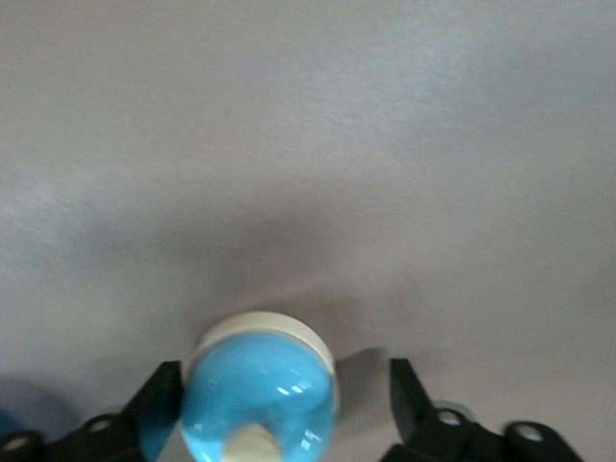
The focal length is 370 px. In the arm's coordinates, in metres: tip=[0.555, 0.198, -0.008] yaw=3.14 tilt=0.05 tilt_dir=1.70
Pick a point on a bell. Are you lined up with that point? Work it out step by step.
Bell: pixel (260, 399)
Where the gripper would land: (285, 368)
Offset right in the picture ≈ -0.007 m
Offset up in the picture ≈ 0.008 m, ignoring height (the point only appears below the landing spot because of the viewpoint)
Picture right, in the arm's axes = (cos(yaw), sin(yaw)) = (cos(3.14), sin(3.14)) = (-1.000, 0.002)
Picture up, in the arm's axes = (-sin(yaw), cos(yaw)) = (-0.002, -1.000)
Move = offset right * picture right + offset up * picture up = -0.007 * (-1.000, 0.002) + 0.008 * (-0.002, -1.000) = (0.007, -0.008) m
New position = tip + move = (0.555, 0.198) + (0.007, -0.008) = (0.562, 0.190) m
Length of the move = sqrt(0.007^2 + (-0.008)^2) = 0.011 m
Lined up (within 0.02 m)? 0.011 < 0.02, so yes
